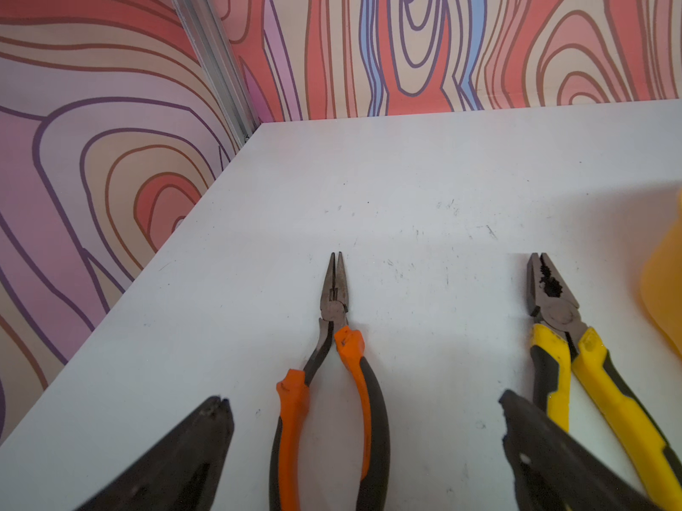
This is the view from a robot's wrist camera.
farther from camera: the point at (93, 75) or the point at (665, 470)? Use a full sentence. Comparing the point at (665, 470) and the point at (93, 75), the more distant object is the point at (93, 75).
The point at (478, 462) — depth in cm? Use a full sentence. The distance from the camera to the point at (478, 462) is 13.7 centimeters.
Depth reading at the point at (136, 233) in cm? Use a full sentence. The image puts the point at (136, 233) at a depth of 33.1 centimeters.
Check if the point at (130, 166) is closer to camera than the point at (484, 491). nope
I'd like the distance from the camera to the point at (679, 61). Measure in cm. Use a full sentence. From where the picture was taken, the point at (679, 61) is about 29.4 centimeters away.
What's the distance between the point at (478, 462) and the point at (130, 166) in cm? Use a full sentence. Measured in 3D, the distance from the point at (478, 462) to the point at (130, 166) is 39.0 centimeters.
